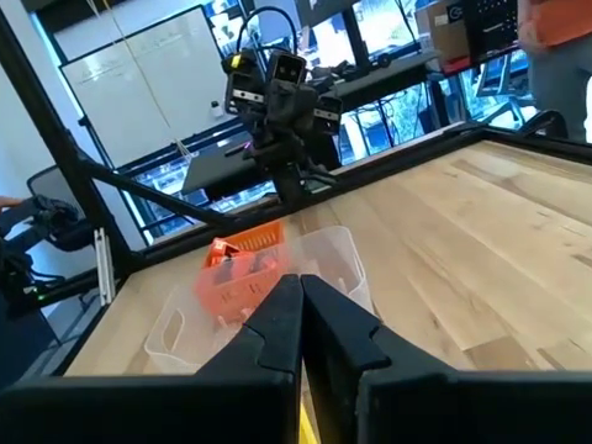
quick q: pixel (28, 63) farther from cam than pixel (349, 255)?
Yes
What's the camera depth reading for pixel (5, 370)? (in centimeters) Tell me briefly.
Maybe 223.0 centimeters.
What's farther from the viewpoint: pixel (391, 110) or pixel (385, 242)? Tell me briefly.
Pixel (391, 110) is farther.
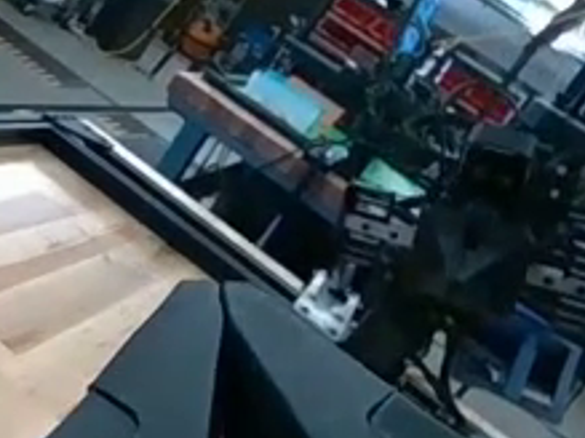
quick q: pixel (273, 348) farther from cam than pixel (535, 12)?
No
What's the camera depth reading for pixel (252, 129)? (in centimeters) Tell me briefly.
Maybe 180.9 centimeters.
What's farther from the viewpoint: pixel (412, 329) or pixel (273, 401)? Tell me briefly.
Pixel (412, 329) is farther.
